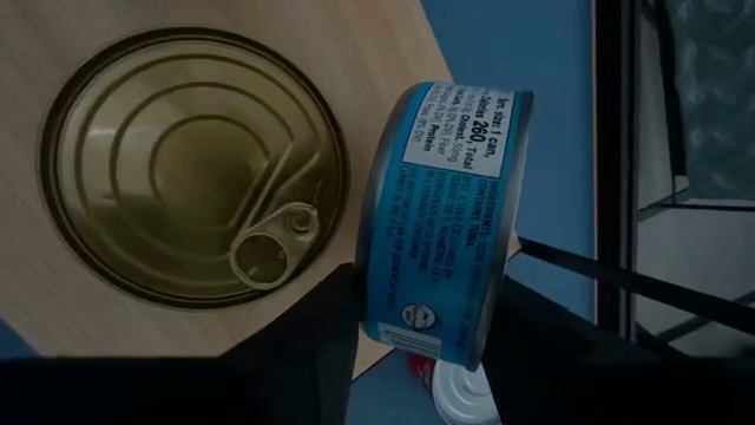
Query: To get the blue-labelled tin seen at (439,202) to the blue side label, which way does it have to go in the frame: down or up?
Result: down
Query: Is the blue side label under 4 centimetres across? (yes/no)
Result: yes
Query: If the gripper fingers can only open to 1 centimetre, is the blue-labelled tin seen at (439,202) too wide to fit between them? (yes/no)
Result: yes
